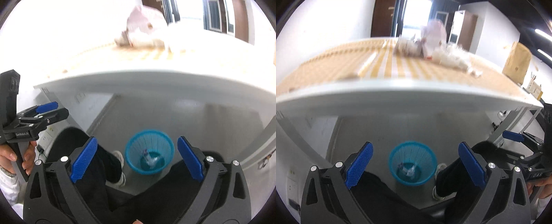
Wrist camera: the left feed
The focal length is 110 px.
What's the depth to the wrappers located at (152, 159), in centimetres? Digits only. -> 69.7
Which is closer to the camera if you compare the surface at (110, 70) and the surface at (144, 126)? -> surface at (110, 70)
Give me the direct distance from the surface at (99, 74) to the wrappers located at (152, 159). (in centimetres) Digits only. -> 70.2
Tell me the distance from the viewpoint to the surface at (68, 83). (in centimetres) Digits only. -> 21.3
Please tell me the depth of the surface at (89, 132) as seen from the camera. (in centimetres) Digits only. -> 95.7
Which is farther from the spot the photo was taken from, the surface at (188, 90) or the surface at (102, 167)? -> surface at (102, 167)
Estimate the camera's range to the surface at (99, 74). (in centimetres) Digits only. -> 16.4
